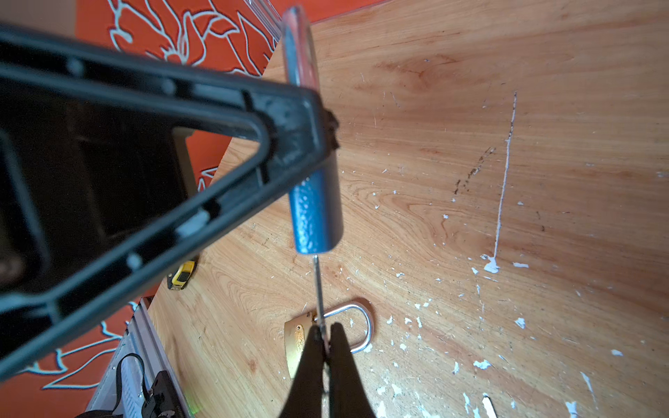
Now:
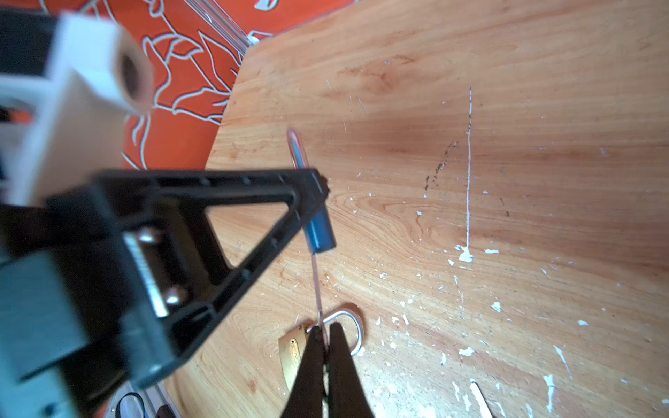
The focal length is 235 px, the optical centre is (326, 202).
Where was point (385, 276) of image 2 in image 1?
[402, 275]
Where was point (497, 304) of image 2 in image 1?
[521, 320]
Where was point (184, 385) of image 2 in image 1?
[185, 354]
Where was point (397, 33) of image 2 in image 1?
[441, 32]
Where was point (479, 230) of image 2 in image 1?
[509, 242]
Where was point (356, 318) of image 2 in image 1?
[366, 313]
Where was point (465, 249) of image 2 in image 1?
[492, 259]
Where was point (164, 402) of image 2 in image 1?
[163, 368]
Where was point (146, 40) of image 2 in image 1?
[187, 14]
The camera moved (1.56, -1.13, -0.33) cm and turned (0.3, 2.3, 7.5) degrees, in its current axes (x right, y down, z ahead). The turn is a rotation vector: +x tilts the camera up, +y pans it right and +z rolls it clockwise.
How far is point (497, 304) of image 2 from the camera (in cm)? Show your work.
In image 1: (521, 320)
Lens distortion: small
Without the rotation = (521, 320) rotated by (-0.3, -2.3, -7.5) degrees = (519, 293)
Parallax in x = 519 - 497 = 22 px
Pixels from centre = 519 - 326 = 193 px
Depth = (focal length * move right - pixels from centre * move ahead) / parallax = (235 * 1.56 - 193 * (-0.33)) / 22 = (366.6 - (-63.69)) / 22 = 430.29 / 22 = 19.6 cm
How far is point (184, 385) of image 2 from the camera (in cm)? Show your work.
In image 1: (185, 354)
Lens distortion: small, but non-square pixels can throw off triangulation
Depth by eye: about 39.5 cm
